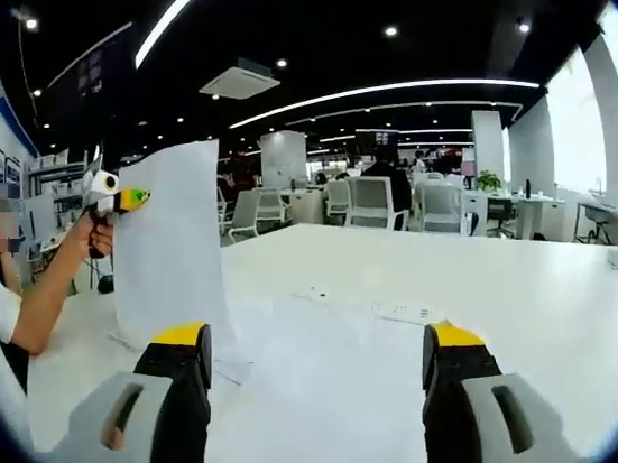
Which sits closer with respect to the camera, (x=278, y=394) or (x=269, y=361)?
(x=278, y=394)

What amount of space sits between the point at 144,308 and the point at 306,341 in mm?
241

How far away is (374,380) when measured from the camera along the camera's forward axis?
22.7 centimetres

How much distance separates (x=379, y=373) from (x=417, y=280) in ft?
0.94

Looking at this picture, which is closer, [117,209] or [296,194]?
[117,209]

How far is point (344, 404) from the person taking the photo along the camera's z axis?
0.20 meters

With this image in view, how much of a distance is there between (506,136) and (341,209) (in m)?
5.28

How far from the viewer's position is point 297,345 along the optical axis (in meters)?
0.31

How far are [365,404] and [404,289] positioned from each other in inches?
11.29

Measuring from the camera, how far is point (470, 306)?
0.33m

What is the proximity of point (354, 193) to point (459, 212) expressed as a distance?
3.455ft

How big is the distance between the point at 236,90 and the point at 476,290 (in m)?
3.88

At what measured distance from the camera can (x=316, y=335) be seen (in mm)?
328

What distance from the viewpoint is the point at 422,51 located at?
2542 mm

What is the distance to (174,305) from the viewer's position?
26.1cm

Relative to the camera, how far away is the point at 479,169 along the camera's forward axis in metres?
4.21

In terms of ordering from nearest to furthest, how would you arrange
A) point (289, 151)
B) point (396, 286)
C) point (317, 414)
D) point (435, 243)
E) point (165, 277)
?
point (317, 414), point (165, 277), point (396, 286), point (435, 243), point (289, 151)

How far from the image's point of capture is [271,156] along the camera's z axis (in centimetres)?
537.7

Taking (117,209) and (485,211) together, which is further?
(485,211)

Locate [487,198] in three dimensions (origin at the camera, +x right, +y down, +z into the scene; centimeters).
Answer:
(216.3, -37.4, 225.1)

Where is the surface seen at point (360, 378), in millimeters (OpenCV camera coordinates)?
(59, 173, 234)

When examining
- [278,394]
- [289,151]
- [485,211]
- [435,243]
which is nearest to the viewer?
[278,394]

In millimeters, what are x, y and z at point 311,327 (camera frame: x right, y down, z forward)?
(3, 152, 349)
